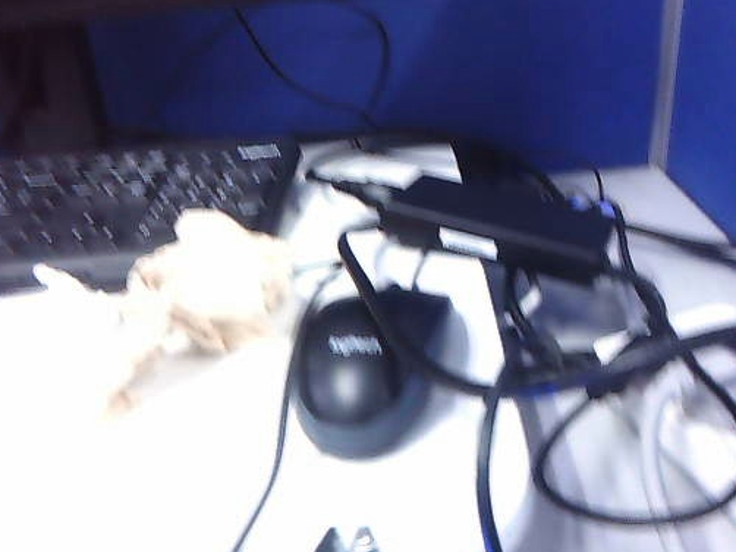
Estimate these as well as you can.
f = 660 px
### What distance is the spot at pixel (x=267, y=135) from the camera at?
~0.629 metres

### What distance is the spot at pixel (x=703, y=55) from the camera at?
~0.516 metres

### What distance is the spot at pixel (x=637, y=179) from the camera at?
~0.601 metres

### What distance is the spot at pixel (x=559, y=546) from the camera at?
~0.270 metres

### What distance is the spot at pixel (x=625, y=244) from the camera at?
~0.466 metres

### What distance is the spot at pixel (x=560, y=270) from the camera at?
~0.368 metres

